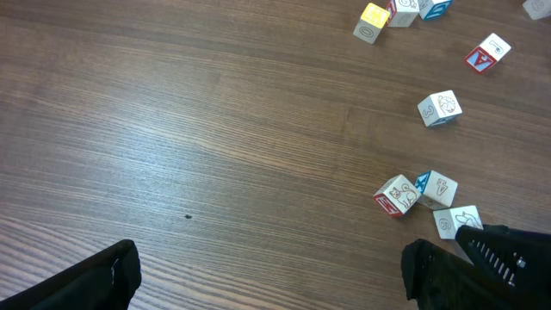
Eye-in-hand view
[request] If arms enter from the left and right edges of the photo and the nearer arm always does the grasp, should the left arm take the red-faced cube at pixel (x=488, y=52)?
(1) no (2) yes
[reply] (1) no
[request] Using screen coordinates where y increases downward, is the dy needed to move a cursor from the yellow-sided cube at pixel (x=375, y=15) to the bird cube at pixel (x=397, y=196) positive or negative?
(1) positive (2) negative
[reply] (1) positive
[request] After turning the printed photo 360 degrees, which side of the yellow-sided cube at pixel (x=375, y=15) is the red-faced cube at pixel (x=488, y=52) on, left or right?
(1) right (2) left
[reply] (1) right
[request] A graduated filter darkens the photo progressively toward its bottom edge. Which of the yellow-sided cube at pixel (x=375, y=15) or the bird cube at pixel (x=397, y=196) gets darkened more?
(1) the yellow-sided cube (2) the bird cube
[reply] (2) the bird cube
